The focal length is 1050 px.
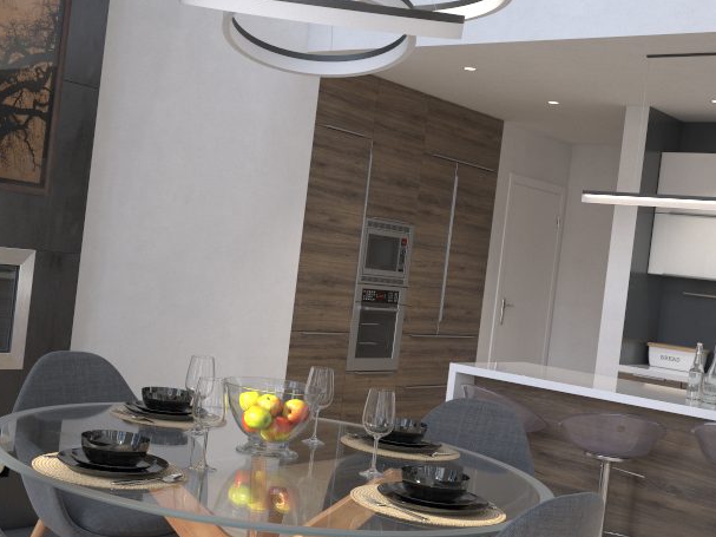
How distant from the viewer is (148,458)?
2433mm

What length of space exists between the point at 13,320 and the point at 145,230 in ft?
3.64

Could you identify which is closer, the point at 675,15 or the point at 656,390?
the point at 675,15

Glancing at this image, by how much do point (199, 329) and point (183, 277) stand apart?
0.32 meters

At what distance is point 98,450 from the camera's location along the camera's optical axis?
2298 mm

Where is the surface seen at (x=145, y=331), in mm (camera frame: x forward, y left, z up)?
(5324, 1094, -323)

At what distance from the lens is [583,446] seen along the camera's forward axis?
4781mm

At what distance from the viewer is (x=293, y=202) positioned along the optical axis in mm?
6167

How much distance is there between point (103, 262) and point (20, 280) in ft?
2.56

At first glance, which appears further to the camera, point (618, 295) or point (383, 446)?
point (618, 295)

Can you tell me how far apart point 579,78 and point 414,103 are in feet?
4.29

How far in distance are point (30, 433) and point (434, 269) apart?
5.04 m

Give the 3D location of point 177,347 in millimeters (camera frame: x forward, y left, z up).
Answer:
(5522, 962, -422)

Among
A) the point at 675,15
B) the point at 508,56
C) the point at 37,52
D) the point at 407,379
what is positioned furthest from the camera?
the point at 407,379

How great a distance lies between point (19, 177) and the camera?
4228mm

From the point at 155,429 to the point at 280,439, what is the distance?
1.38ft

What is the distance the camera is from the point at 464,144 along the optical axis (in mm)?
7637

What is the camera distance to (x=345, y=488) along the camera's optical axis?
2.51m

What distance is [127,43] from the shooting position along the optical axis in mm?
5044

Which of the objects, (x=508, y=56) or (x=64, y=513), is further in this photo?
(x=508, y=56)

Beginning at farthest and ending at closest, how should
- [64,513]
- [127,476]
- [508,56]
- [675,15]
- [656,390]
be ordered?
[508,56]
[656,390]
[675,15]
[64,513]
[127,476]

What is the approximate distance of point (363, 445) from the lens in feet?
10.2

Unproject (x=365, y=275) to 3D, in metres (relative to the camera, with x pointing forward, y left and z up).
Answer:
(6.82, -0.04, -0.05)
